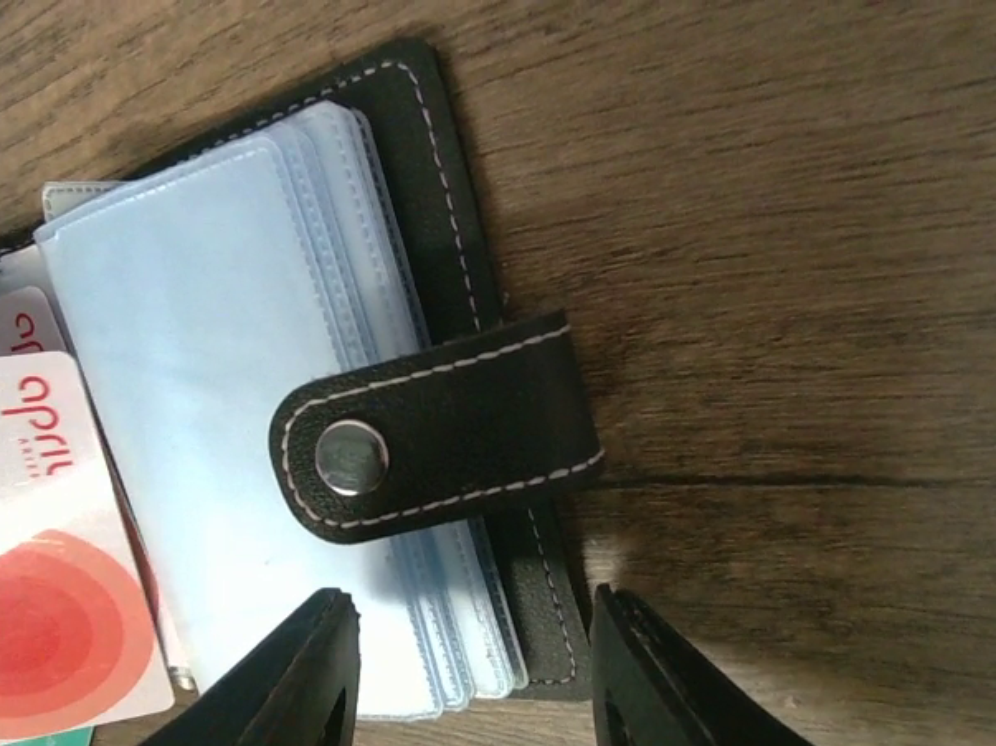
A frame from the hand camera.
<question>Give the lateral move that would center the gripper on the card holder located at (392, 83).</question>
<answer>0.012m to the left</answer>
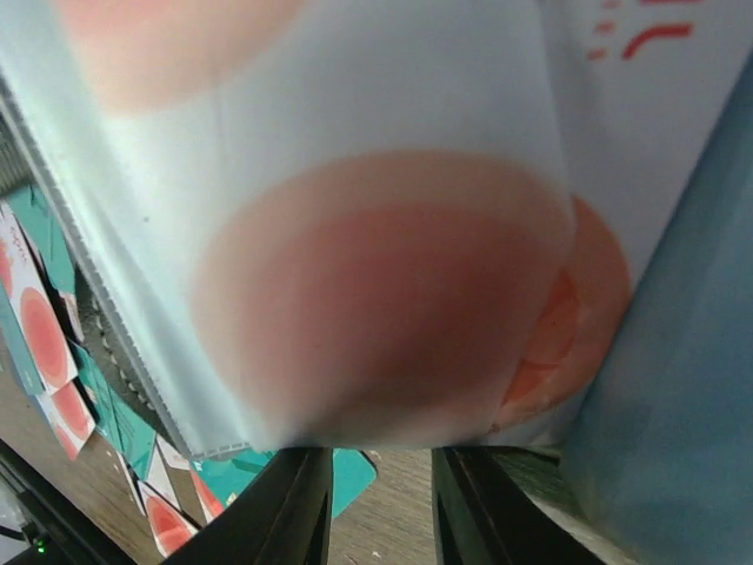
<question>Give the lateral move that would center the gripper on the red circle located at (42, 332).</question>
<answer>0.175m to the left</answer>
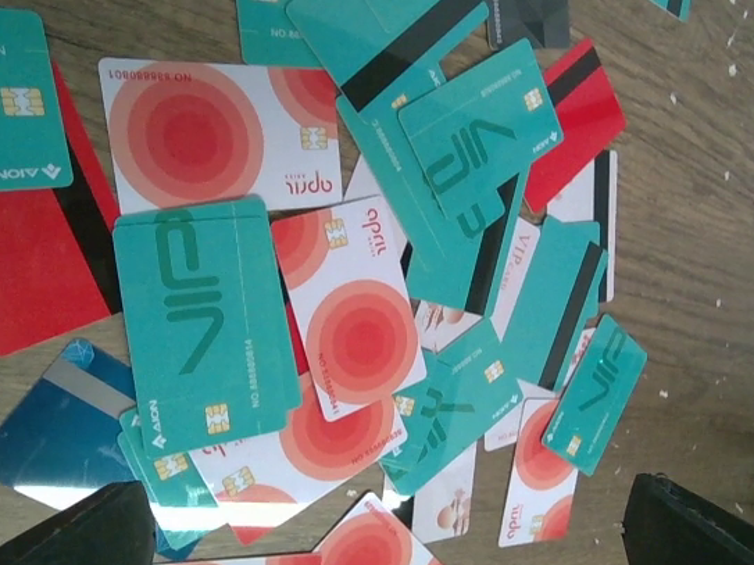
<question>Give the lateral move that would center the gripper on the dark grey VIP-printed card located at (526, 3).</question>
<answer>0.067m to the right</answer>
